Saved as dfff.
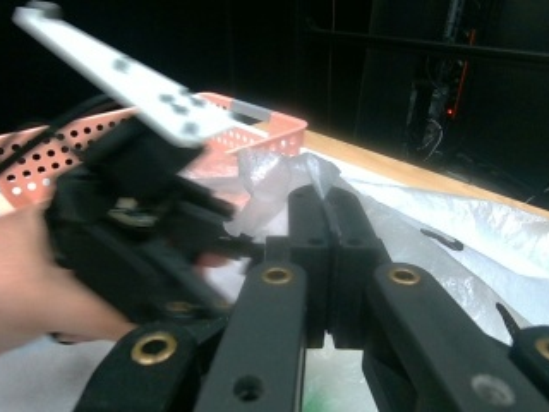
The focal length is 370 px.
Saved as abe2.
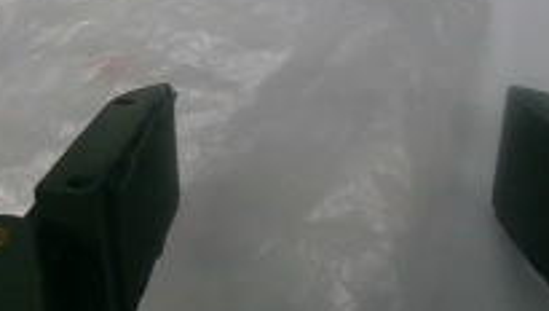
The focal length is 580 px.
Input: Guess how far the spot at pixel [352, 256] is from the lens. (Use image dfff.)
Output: Roughly 78 millimetres
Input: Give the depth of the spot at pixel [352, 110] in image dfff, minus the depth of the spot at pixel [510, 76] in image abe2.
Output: 1324 millimetres
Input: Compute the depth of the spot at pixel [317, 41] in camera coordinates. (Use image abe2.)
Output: Roughly 128 millimetres
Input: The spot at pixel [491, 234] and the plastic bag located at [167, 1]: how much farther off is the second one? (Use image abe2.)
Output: Roughly 29 millimetres
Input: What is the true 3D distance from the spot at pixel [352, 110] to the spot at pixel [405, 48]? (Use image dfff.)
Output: Roughly 360 millimetres
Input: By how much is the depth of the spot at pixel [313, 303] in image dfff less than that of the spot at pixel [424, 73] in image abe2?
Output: 40 millimetres
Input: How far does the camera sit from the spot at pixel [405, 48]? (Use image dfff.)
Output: Roughly 1114 millimetres
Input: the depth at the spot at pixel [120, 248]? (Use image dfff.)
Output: Roughly 147 millimetres
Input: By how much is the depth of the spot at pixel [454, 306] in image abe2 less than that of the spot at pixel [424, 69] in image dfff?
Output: 1716 millimetres
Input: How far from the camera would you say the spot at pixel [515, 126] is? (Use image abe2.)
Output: Roughly 87 millimetres
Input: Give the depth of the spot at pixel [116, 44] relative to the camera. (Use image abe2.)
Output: Roughly 133 millimetres
